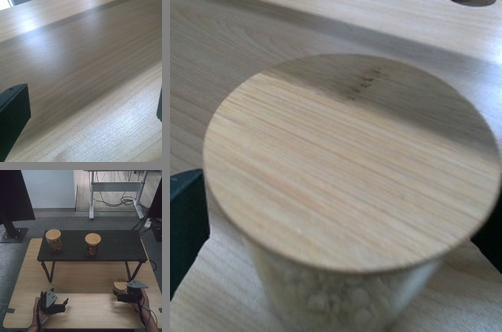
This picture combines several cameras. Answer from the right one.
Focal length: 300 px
Give the depth of the round bamboo lid @ (352, 162) relative to the camera. Answer in millimetres.
approximately 65 millimeters
How far should the jaws open to grab the round bamboo lid @ (352, 162) (millimetres)?
approximately 64 millimeters
